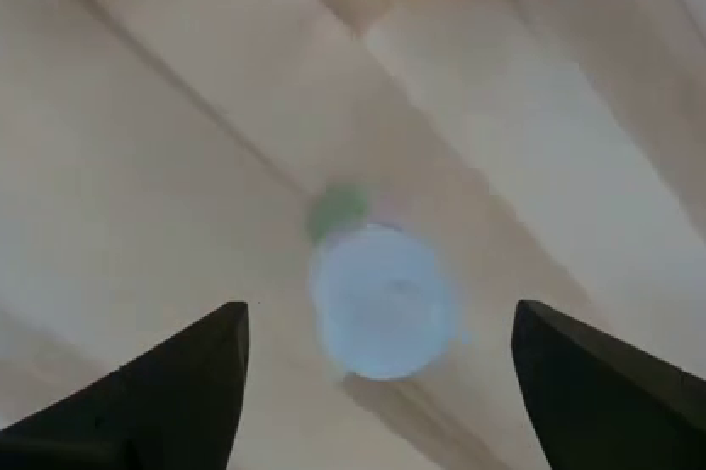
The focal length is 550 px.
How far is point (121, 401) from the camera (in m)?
0.066
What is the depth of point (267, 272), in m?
0.184
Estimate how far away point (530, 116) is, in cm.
17.6
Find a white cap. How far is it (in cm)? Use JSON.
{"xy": [377, 297], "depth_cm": 12.1}
